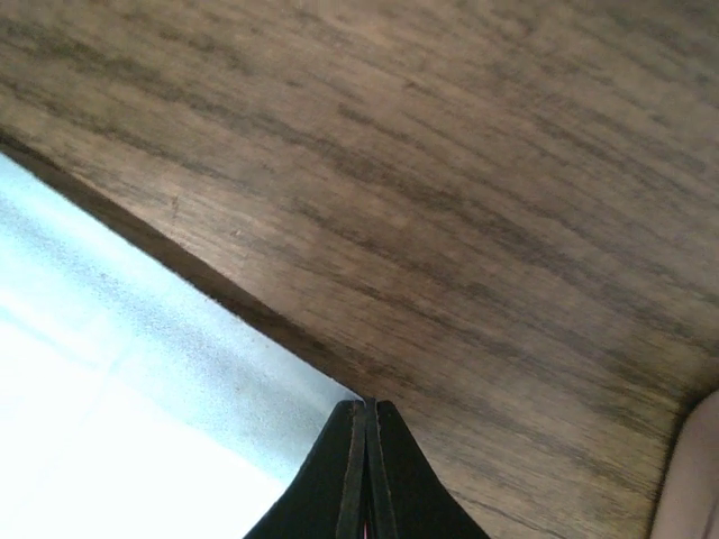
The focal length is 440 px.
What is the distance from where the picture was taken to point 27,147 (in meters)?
0.08

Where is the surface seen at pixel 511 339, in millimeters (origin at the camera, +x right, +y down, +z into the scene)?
(34, 16, 97)

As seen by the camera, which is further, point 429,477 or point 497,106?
point 497,106

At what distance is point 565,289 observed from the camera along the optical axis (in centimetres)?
9.4

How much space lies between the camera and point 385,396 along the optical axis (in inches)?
3.93

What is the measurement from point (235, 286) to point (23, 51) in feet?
0.19

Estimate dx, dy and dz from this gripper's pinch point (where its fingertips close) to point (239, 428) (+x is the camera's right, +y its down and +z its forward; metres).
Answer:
(-0.028, 0.001, 0.002)

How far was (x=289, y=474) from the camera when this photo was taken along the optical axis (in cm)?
10.2

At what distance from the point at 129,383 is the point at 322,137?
0.07 m

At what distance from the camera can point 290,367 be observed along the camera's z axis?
0.309 ft

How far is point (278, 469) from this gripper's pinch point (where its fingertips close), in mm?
24

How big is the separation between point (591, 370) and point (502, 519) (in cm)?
4.5

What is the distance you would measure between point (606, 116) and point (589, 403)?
2.50 inches

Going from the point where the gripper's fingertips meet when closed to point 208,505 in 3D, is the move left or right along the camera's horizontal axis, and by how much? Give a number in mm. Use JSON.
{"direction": "left", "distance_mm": 37}

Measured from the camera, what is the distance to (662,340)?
0.10m

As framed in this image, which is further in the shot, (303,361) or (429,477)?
(303,361)

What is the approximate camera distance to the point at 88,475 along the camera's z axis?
0.329 feet

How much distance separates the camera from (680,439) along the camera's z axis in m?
0.10

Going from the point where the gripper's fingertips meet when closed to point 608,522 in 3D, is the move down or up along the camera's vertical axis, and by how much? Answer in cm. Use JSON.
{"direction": "down", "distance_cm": 3.0}

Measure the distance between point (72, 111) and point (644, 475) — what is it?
0.15 m

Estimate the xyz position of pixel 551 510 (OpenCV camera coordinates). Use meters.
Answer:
(0.049, 0.061, 0.109)

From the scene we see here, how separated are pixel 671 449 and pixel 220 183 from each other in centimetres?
12.1

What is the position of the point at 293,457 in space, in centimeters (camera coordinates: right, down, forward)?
(-1.5, 4.3, 10.0)

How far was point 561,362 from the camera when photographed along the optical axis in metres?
0.10
